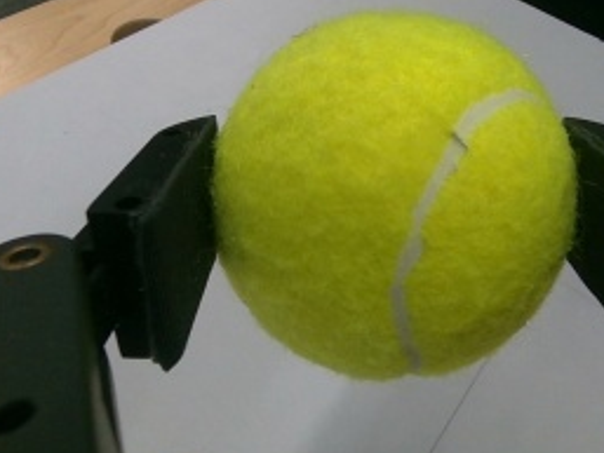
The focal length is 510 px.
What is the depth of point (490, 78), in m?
0.07
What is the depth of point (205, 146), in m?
0.09
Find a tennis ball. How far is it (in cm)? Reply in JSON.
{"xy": [393, 177], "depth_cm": 6.3}
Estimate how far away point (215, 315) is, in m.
0.23
